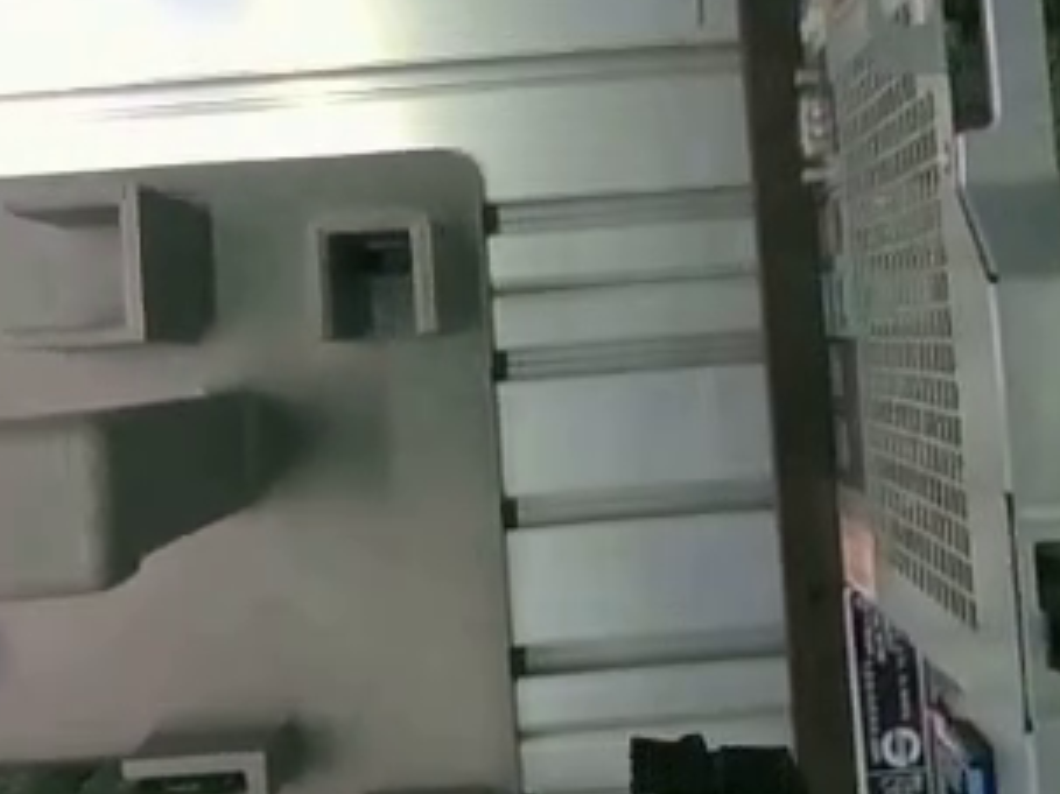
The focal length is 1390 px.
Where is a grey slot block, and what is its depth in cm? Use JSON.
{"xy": [127, 271], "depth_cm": 32.8}
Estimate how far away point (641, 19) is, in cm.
37.8
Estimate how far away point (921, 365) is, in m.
0.257
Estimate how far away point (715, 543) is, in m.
0.373
